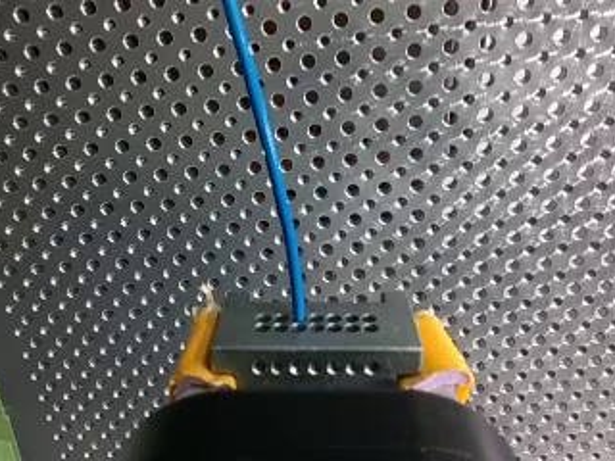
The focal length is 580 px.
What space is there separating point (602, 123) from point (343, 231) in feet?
0.546

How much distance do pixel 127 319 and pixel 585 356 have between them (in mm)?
325

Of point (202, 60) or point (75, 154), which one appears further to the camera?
point (75, 154)

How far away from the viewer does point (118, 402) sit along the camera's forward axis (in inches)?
17.59

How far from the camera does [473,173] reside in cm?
35.8

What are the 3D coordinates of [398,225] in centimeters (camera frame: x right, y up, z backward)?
(5.9, 0.3, -37.4)

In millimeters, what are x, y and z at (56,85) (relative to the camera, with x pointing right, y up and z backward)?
(-150, 86, -349)

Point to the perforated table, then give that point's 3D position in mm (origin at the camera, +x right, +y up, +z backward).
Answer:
(521,193), at (133, 23, -361)

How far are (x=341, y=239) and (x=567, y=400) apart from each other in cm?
21.1

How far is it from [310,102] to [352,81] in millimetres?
28

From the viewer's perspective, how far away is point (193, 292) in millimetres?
403

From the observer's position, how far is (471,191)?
1.187 ft

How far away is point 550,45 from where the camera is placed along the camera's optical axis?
1.068ft

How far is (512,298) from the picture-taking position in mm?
391

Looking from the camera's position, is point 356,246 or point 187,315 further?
point 187,315

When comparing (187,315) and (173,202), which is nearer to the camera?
(173,202)

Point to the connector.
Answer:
(318, 340)

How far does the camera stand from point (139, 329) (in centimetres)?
41.8

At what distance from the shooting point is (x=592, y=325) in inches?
15.57
